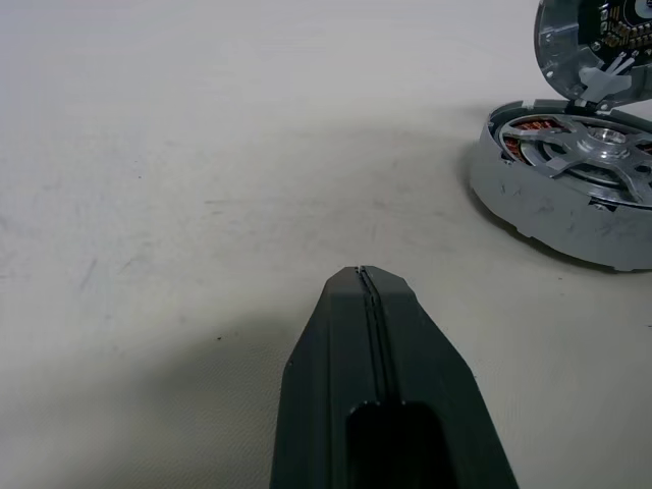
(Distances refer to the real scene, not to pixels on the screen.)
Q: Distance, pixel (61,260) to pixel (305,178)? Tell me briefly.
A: Roughly 0.097 m in a straight line.
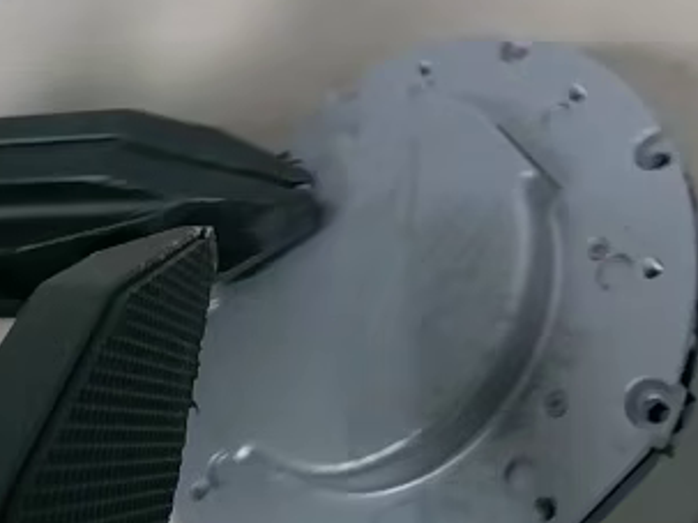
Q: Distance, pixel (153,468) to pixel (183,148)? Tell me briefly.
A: Roughly 0.065 m in a straight line.
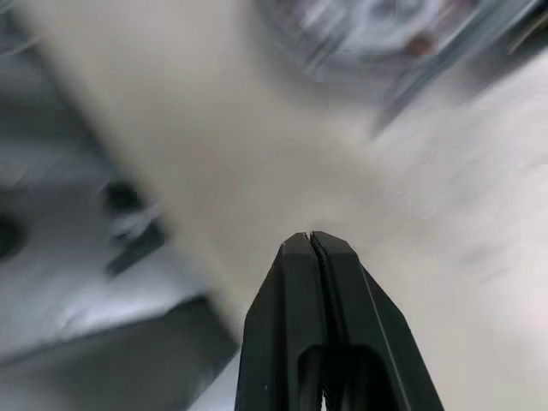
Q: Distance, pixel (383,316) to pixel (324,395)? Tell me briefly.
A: Roughly 0.019 m in a straight line.
